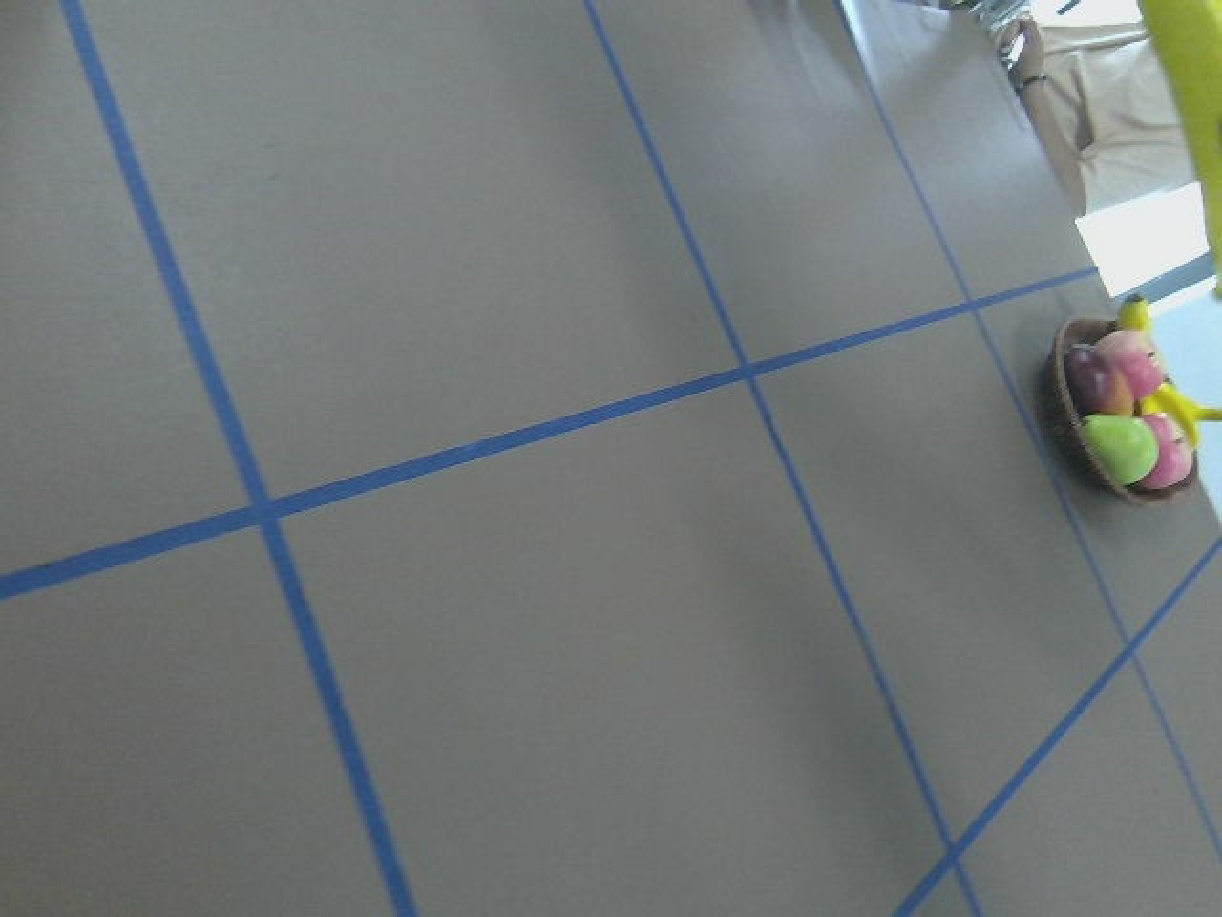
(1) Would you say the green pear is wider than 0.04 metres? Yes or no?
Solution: Yes
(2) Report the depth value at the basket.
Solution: 0.960 metres
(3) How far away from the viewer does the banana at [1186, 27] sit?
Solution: 0.429 metres
